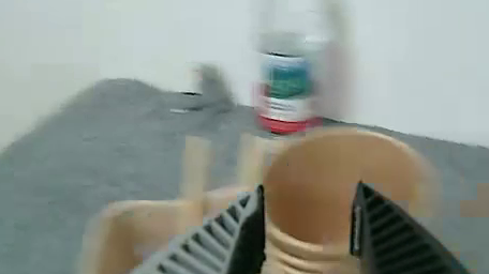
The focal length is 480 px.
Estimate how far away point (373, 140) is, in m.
0.22
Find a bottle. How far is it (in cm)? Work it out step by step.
Pixel: (292, 31)
Opposite edges: (257, 30), (325, 32)
Size in the image = sqrt((325 - 257)**2 + (32 - 30)**2) = 68 px
True size ~ 6.2 cm
Depth = focal length * true size / size in the image = 480 * 6.2 / 68 = 43.8 cm
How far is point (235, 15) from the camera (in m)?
0.54
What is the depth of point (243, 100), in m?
0.59
